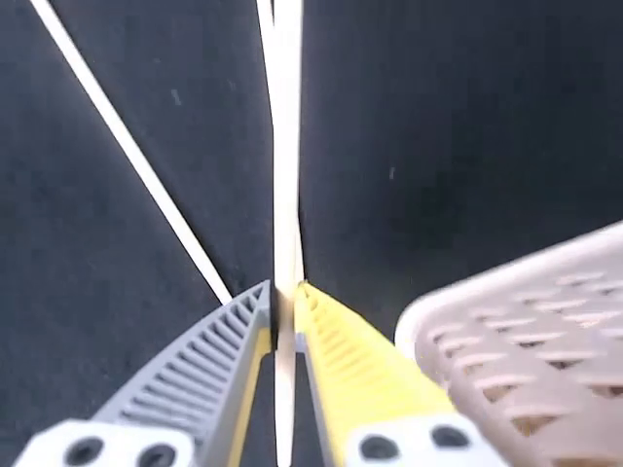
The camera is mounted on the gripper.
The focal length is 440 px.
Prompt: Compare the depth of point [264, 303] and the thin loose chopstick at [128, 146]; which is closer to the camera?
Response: Point [264, 303]

